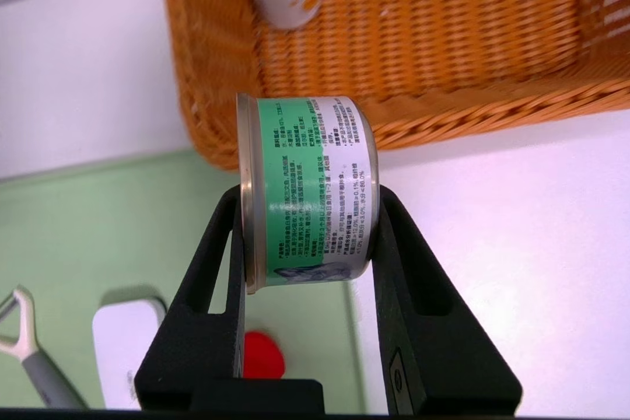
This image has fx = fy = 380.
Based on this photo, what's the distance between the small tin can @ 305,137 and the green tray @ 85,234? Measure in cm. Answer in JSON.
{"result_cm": 30}
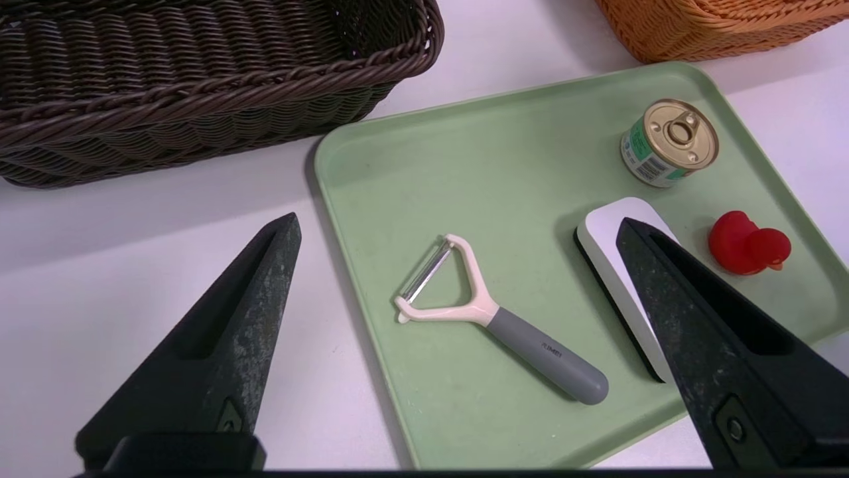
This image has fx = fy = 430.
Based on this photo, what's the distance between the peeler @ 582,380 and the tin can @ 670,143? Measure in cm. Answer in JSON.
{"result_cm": 20}
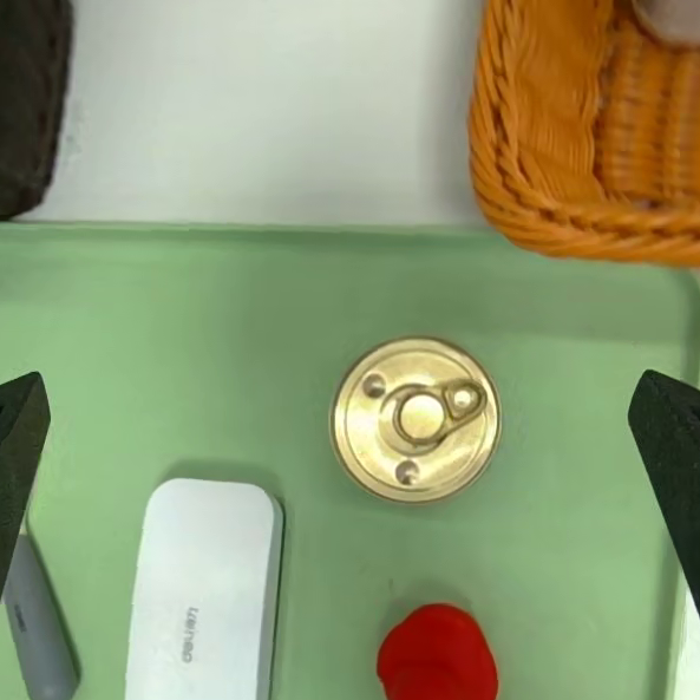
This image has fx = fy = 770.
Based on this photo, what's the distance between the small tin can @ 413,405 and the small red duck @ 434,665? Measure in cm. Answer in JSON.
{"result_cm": 10}
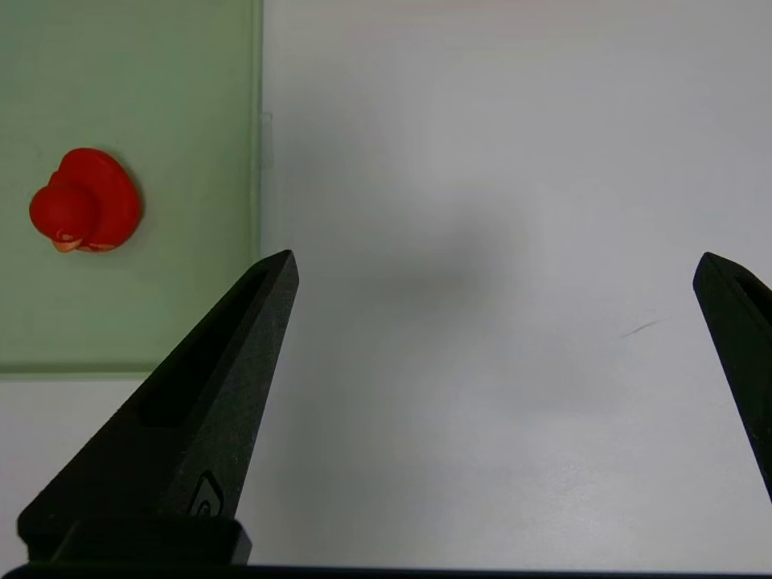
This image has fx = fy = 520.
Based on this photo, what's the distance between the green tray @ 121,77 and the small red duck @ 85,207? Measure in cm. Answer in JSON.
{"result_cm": 9}
